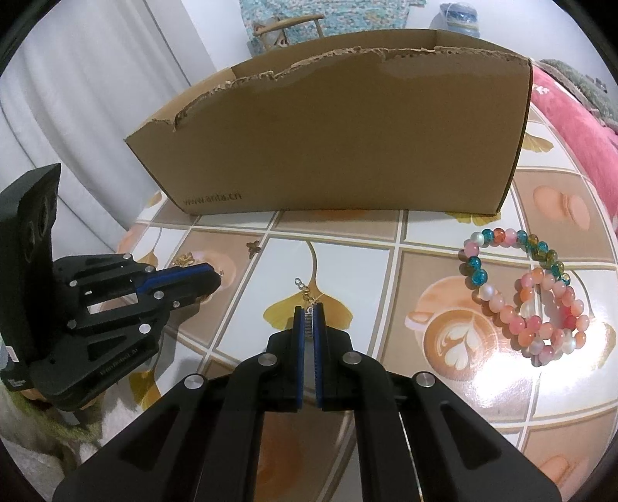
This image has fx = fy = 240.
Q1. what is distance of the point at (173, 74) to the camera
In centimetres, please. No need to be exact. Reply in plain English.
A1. The distance from the camera to the point at (173, 74) is 106 cm.

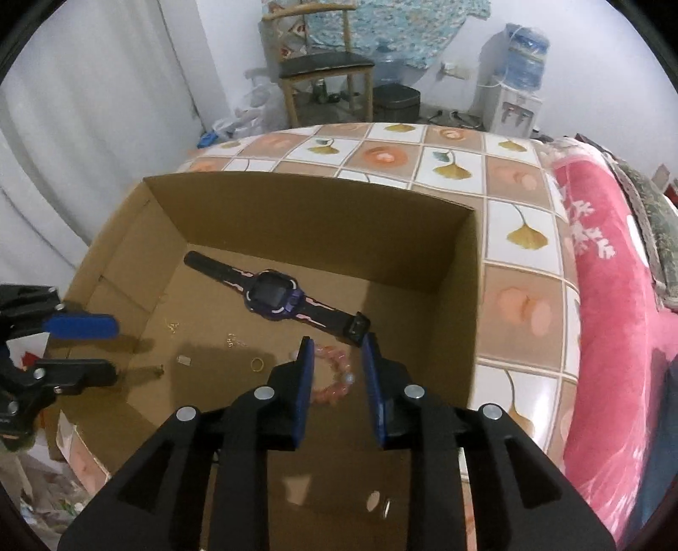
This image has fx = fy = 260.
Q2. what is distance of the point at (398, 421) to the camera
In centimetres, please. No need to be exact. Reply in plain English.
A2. The distance from the camera to the point at (398, 421) is 7 cm.

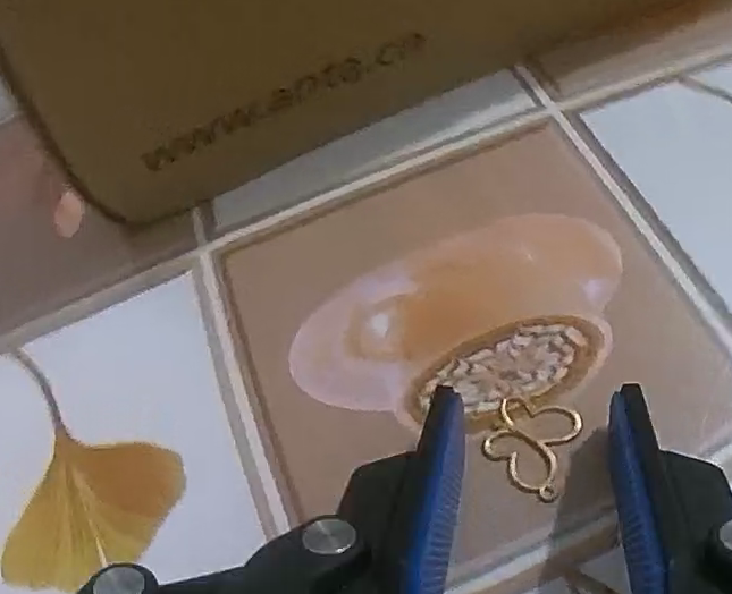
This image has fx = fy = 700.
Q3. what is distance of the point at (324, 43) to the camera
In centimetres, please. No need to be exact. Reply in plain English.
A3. The distance from the camera to the point at (324, 43) is 16 cm.

